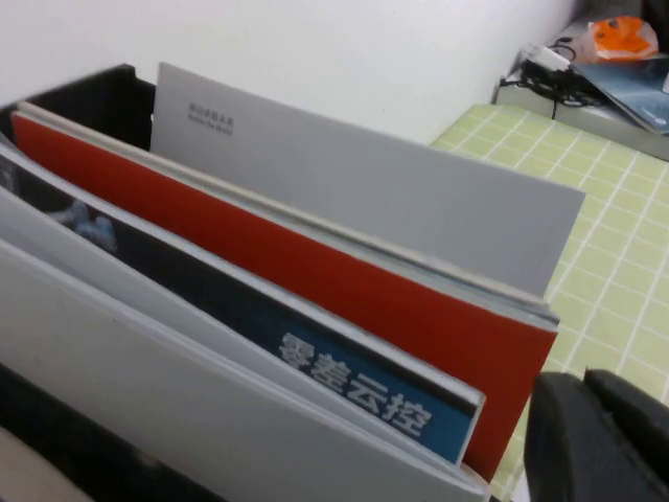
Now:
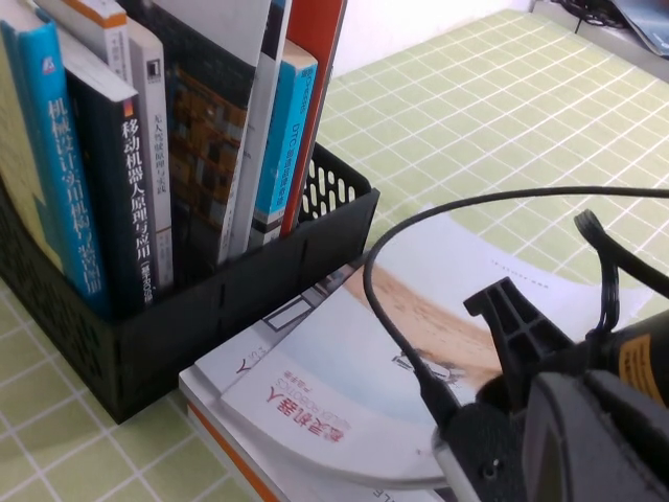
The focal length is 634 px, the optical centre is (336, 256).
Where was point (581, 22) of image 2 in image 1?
[557, 105]
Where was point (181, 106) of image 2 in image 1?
out of view
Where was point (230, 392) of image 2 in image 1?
out of view
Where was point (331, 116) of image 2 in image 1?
hidden
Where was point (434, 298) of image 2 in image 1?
out of view
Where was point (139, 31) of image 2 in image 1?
out of view
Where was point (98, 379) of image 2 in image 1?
out of view
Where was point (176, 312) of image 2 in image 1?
out of view
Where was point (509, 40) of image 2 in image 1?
[493, 145]
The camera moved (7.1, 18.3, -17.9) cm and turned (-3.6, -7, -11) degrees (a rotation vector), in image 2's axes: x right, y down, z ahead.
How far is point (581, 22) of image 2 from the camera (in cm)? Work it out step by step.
Match in image 1: (557, 105)
Lens distortion: small
Corrected for the turn = (557, 105) rotated by (3.6, 7, 11) degrees = (683, 109)
Shift in x = 683 - 581 = 102 px
Pixels from centre = 683 - 336 = 347 px
Depth = (focal length × move right - pixels from centre × move ahead) / shift = (634 × 7.1 - 347 × (-17.9)) / 102 = (4501.4 - (-6211.3)) / 102 = 10712.7 / 102 = 105.0 cm
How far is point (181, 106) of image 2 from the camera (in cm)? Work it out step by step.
Match in image 1: out of view, so can't triangulate
Depth by eye ≈ 38.8 cm
